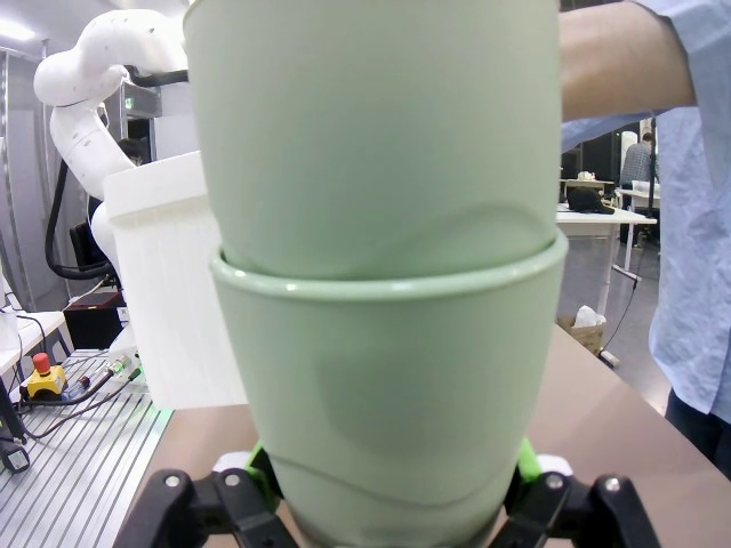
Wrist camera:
**Give me the depth of the spot at column 417, row 355.**
62 mm from the camera.

**Can you tell how far the spot at column 699, row 314 is from the camera?**
The spot at column 699, row 314 sits about 426 mm away.

**Could you estimate how far the spot at column 643, row 389 is from the camera?**
1877 mm from the camera.

